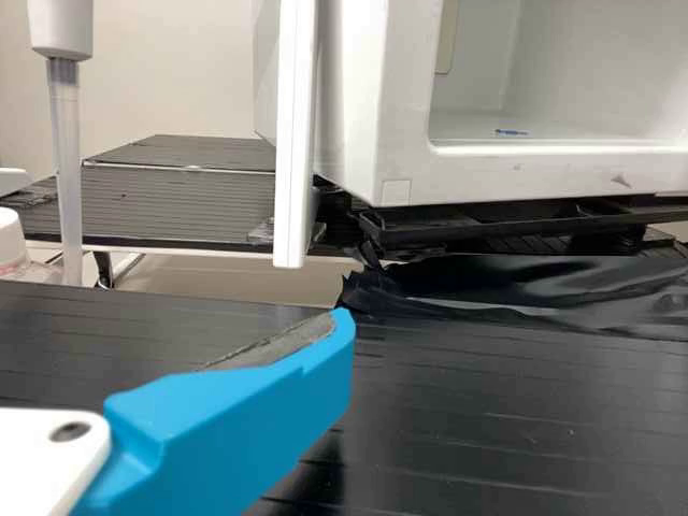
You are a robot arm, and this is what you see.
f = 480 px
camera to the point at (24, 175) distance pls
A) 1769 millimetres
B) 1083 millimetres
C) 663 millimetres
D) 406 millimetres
D
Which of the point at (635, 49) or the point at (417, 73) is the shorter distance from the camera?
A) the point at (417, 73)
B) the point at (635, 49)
A
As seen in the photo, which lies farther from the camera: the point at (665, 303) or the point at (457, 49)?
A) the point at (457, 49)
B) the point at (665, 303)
A
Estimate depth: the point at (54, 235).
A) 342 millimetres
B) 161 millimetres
A
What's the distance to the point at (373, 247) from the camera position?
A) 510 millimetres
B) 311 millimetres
B
